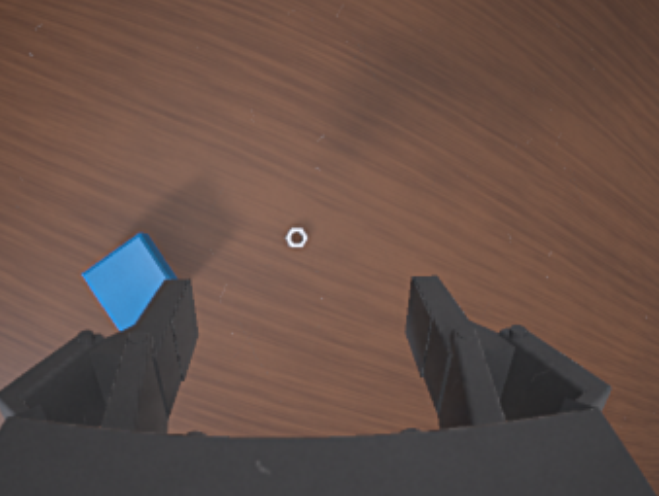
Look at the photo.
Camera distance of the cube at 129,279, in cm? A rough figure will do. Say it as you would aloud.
Nineteen centimetres
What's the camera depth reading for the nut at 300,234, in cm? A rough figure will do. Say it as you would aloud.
Twenty-four centimetres
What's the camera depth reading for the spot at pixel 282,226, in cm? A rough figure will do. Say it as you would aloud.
Twenty-four centimetres
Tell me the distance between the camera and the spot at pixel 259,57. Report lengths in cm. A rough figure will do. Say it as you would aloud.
Twenty-three centimetres
